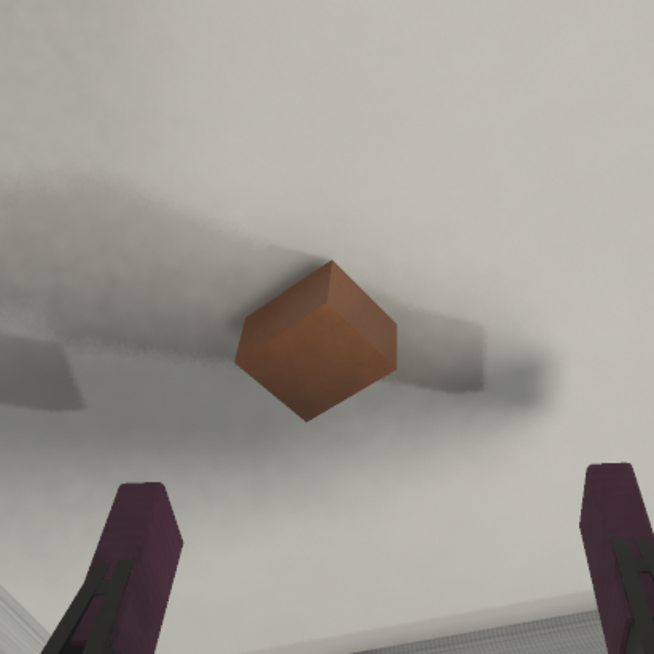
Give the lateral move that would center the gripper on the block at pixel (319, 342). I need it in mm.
left 11
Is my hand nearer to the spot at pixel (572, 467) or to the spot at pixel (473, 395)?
spot at pixel (473, 395)
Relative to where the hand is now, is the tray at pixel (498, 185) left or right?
right
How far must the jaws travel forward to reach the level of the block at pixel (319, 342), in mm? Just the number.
17
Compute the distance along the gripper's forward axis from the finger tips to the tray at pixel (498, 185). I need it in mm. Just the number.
31
